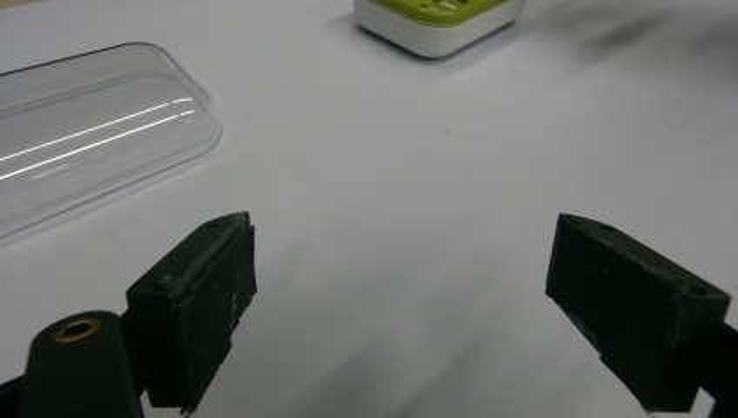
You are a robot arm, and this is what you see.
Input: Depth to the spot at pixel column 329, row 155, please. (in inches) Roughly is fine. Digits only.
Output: 8
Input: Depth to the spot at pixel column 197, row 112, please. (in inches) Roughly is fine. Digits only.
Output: 8
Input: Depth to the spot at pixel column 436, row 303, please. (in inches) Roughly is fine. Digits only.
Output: 6
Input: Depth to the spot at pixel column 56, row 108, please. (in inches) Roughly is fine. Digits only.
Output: 8
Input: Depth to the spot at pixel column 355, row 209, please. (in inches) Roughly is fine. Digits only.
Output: 7
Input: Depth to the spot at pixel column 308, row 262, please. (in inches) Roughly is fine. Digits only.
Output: 7
